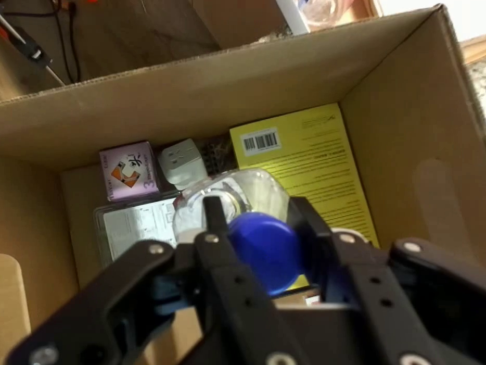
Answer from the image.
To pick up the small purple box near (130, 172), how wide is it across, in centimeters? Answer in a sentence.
In reality, the small purple box near (130, 172) is 6 centimeters wide.

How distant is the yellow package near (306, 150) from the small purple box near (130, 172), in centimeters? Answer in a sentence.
In the real scene, the small purple box near (130, 172) and the yellow package near (306, 150) are separated by 22 centimeters, point to point.

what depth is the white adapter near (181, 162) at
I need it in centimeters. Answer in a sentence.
The range from the camera to the white adapter near (181, 162) is 46 centimeters.

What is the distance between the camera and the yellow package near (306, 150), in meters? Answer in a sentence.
The distance from the camera to the yellow package near (306, 150) is 0.47 meters.

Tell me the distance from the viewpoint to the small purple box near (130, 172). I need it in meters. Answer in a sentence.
The distance between the lens and the small purple box near (130, 172) is 0.46 meters.

